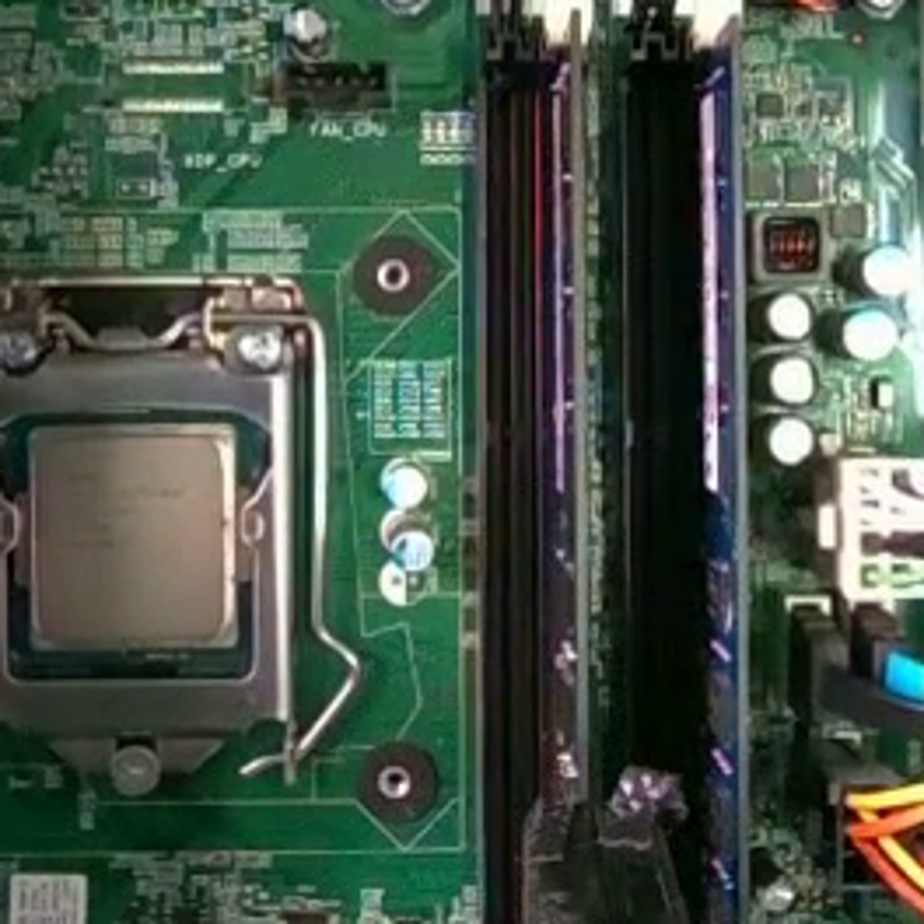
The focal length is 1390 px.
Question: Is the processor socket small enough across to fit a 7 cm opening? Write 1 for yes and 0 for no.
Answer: 1

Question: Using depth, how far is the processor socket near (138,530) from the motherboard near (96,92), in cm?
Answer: 6.6 cm

